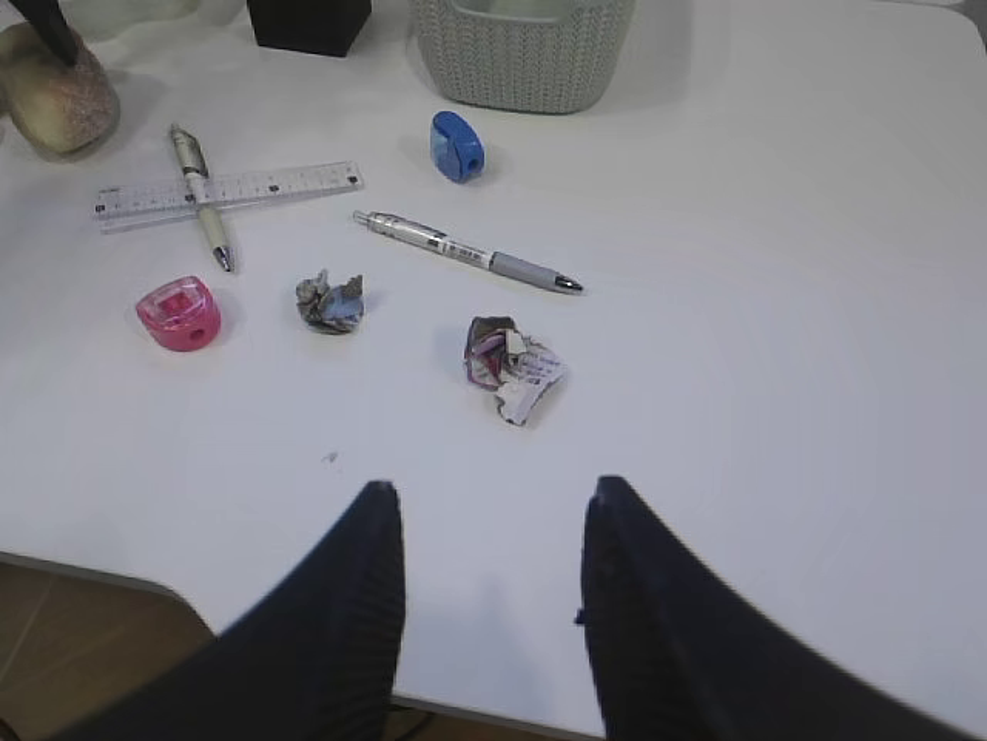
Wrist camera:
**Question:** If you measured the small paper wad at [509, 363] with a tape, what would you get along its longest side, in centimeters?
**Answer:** Best guess, 5.0 cm.

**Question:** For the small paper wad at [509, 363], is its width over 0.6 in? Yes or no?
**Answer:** yes

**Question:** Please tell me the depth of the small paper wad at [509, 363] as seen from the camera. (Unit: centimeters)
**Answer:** Looks like 38.8 cm.

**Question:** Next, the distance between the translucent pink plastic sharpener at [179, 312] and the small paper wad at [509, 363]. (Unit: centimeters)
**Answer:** The distance is about 18.0 cm.

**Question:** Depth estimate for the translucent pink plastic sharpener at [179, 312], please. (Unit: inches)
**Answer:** About 16.1 in from the camera.

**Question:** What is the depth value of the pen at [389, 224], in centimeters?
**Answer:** Estimated at 45.9 cm.

